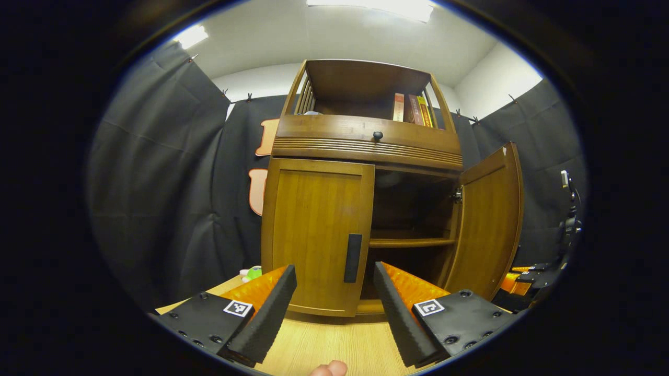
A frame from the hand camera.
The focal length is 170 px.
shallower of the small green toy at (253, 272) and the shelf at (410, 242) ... The shelf
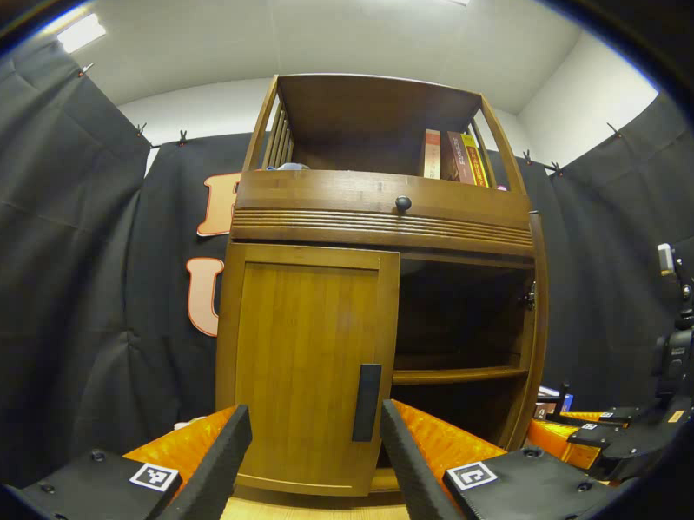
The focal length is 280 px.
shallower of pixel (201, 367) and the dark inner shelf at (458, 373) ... The dark inner shelf at (458, 373)
